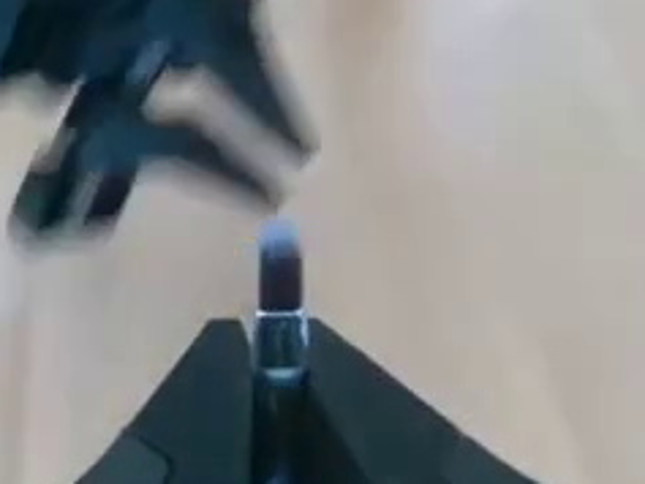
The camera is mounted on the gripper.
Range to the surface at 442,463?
7.3 cm.
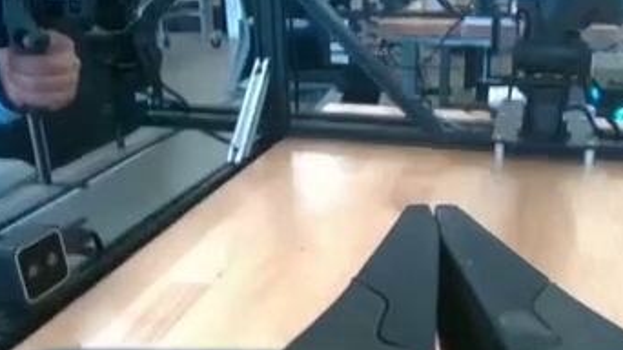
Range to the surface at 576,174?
68.5 cm.
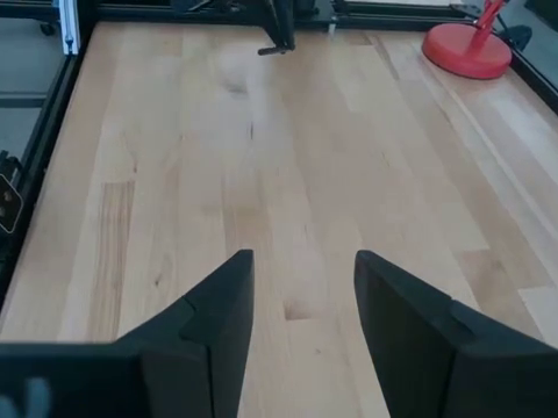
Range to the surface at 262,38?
67.6 cm.
